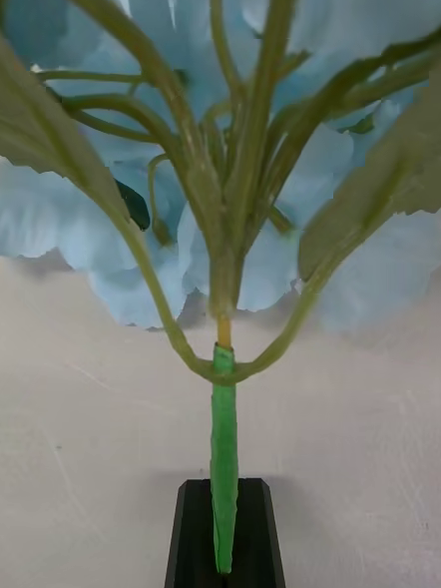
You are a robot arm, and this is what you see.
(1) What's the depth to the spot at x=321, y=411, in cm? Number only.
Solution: 10.4
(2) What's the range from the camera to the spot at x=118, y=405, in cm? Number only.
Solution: 11.0
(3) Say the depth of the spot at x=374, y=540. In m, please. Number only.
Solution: 0.103
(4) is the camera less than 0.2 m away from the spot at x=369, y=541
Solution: Yes
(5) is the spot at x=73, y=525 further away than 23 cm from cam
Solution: No
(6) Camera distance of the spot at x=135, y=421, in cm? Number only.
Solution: 11.0
